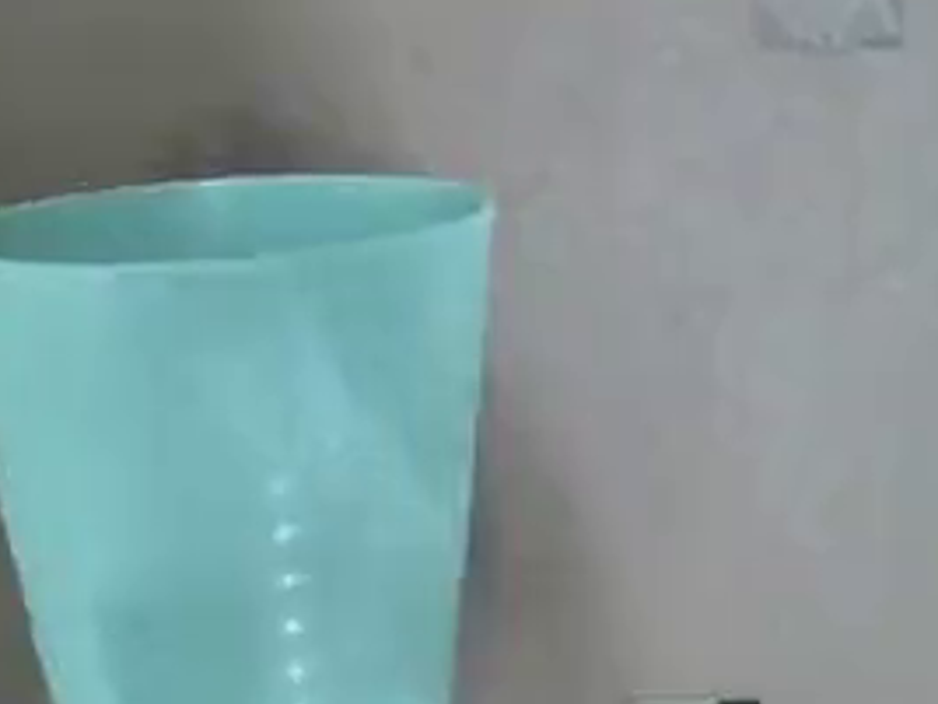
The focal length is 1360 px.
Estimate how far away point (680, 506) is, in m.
0.23
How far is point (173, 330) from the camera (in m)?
0.15
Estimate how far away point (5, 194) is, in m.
0.22
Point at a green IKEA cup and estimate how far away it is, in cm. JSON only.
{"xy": [225, 376], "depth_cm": 15.4}
